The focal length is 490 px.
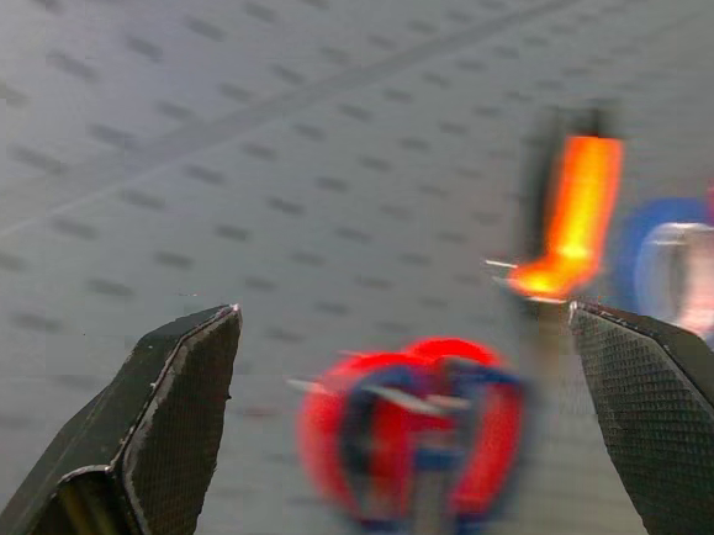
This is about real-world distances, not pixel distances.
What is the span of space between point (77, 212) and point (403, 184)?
0.465 ft

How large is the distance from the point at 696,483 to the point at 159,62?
205mm

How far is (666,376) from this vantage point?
7.2 cm

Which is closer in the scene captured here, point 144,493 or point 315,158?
point 144,493

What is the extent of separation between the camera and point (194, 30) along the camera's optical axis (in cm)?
19.3

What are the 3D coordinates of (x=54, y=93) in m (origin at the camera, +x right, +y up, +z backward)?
(-0.107, 0.062, -0.172)

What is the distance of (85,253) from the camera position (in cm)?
17.7

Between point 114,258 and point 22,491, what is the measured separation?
137mm

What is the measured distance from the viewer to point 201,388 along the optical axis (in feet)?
0.262

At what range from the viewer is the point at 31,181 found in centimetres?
16.9

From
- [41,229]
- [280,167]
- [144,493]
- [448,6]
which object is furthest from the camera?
[448,6]

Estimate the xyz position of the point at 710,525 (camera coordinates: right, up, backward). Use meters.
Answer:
(0.047, -0.034, -0.062)

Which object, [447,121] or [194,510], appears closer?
[194,510]

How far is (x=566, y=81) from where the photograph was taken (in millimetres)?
291

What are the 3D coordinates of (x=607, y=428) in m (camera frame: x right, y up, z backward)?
(0.048, -0.031, -0.090)

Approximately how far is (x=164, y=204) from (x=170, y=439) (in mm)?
140

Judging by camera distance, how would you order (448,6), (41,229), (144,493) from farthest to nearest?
(448,6) > (41,229) > (144,493)

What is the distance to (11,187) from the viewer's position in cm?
16.7

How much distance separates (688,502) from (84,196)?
193 millimetres

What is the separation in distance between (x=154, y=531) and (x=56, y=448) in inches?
0.67

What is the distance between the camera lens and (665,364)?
0.072 meters

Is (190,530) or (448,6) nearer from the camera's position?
(190,530)

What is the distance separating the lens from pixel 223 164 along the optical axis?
0.656 feet
